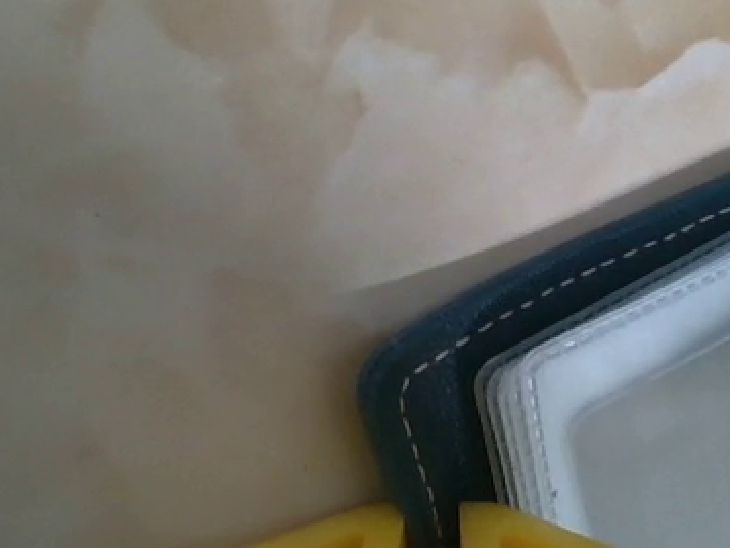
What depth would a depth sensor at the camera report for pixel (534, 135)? approximately 0.087 m
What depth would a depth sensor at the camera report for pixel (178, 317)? approximately 0.076 m
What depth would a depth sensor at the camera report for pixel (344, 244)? approximately 0.081 m
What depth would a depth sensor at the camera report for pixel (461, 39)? approximately 0.080 m
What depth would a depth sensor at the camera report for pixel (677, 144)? approximately 0.095 m
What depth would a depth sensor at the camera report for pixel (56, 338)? approximately 0.072 m
